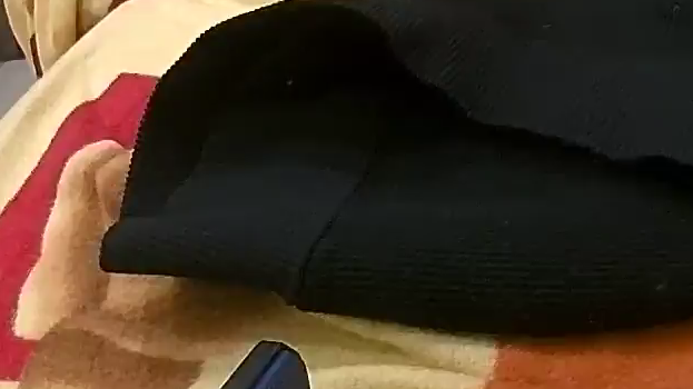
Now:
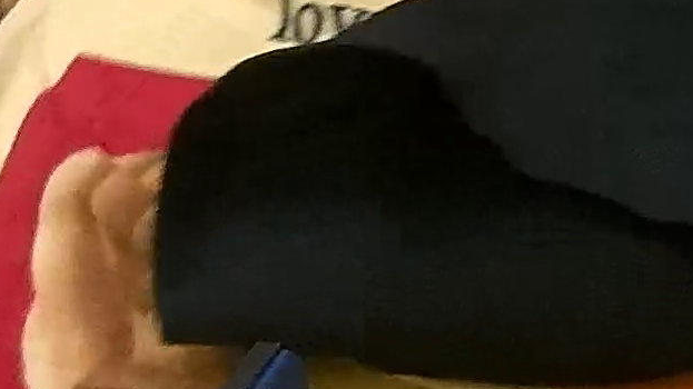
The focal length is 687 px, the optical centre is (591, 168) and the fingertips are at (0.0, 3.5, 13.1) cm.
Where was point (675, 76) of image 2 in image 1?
[670, 28]
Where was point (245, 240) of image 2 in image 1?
[211, 194]
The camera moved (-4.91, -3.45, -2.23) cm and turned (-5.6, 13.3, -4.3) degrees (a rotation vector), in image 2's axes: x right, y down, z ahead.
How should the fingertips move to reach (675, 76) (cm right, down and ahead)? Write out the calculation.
Match in image 1: (670, 28)
Lens distortion: small
Corrected for the turn = (670, 28) rotated by (5.6, -13.3, 4.3) degrees = (523, -43)
Parallax in x = 523 − 675 = -152 px
Pixels from centre = 523 − 591 = -68 px
Depth = (focal length × move right − pixels from centre × move ahead) / parallax = (687 × (-4.91) − (-68) × (-2.23)) / (-152) = (-3373.17 − 151.64) / (-152) = -3524.81 / (-152) = 23.2 cm
Right of the camera = (x − centre x) × depth / focal length = (675 − 591) × 23.2 / 687 = 2.8 cm
Down from the camera = (y − centre y) × depth / focal length = (76 − 168) × 23.2 / 687 = -3.1 cm
Offset = (right, down, depth) − fingertips = (2.8, -3.1, 23.2) − (0.0, 3.5, 13.1) = (2.8, -6.6, 10.1) cm
Between the fingers? no
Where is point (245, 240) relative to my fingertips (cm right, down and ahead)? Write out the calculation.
Match in image 1: (211, 194)
Lens distortion: too large to triangulate
Depth by eye ≈ 15.0 cm
Right of the camera ≈ -8.4 cm
Down from the camera ≈ 1.7 cm
Offset = (right, down, depth) − fingertips = (-8.4, 1.7, 15.0) − (0.0, 3.5, 13.1) = (-8.4, -1.8, 1.9) cm
Between the fingers? no
